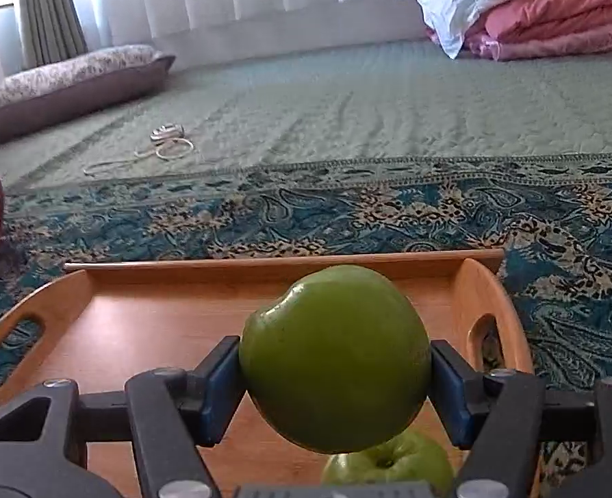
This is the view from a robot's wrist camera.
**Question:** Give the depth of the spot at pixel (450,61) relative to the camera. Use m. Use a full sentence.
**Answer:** The depth of the spot at pixel (450,61) is 1.164m.

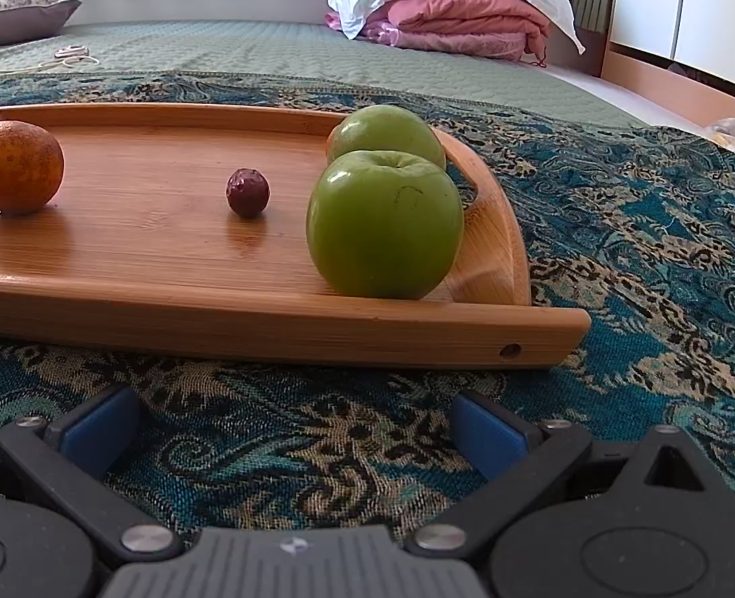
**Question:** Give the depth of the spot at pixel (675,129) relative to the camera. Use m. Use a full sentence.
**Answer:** The depth of the spot at pixel (675,129) is 0.647m.

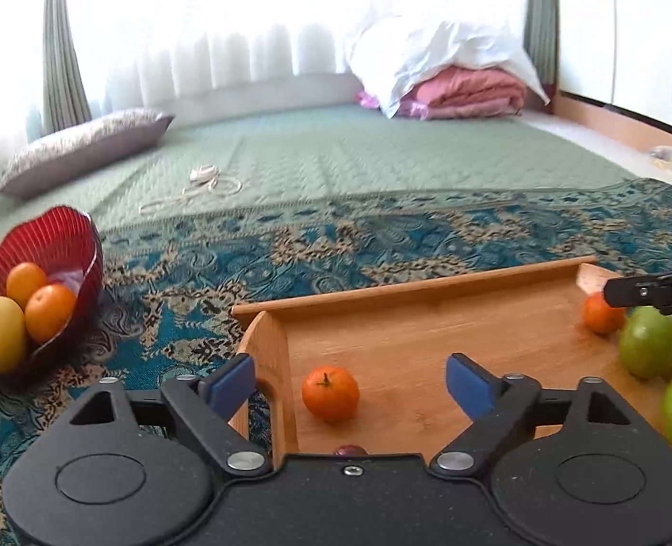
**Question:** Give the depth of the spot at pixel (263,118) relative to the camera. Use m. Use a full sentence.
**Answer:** The depth of the spot at pixel (263,118) is 1.286m.

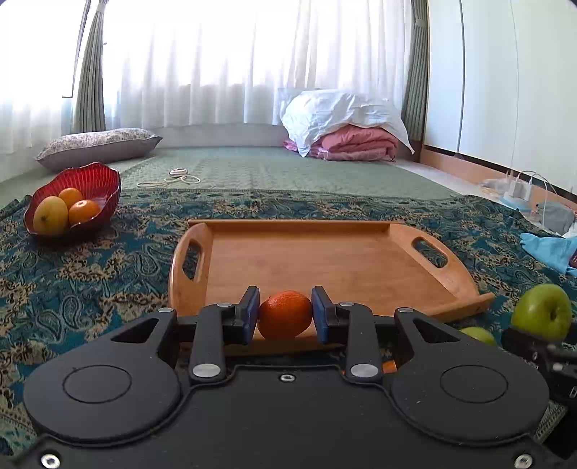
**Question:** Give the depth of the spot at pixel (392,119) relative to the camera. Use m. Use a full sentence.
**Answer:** The depth of the spot at pixel (392,119) is 1.400m.

